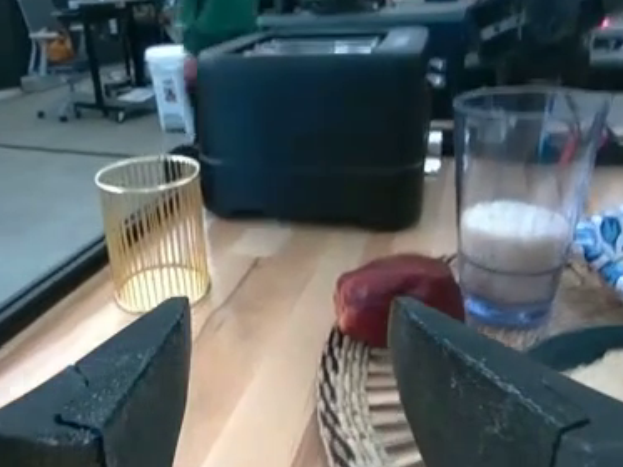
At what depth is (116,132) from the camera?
3.999 m

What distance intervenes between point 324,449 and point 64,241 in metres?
2.392

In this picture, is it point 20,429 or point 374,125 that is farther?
point 374,125

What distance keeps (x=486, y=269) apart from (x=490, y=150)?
81 mm

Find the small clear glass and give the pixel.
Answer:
(516, 204)

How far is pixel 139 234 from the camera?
40.8cm

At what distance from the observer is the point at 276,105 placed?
0.498 meters

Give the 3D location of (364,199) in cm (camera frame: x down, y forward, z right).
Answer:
(-3.2, 51.8, 4.8)

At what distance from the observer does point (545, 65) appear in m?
0.646

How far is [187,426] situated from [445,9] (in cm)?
107.2

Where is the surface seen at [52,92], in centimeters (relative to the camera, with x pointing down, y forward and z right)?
(-146.6, 529.3, -268.1)

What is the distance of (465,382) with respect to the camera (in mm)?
80

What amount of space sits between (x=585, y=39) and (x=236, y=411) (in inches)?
22.10

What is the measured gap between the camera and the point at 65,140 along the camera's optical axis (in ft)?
12.625

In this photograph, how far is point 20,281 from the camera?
6.731 ft

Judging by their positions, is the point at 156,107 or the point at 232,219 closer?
the point at 232,219

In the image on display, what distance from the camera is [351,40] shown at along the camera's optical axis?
2.052 ft

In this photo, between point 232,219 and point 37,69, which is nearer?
point 232,219
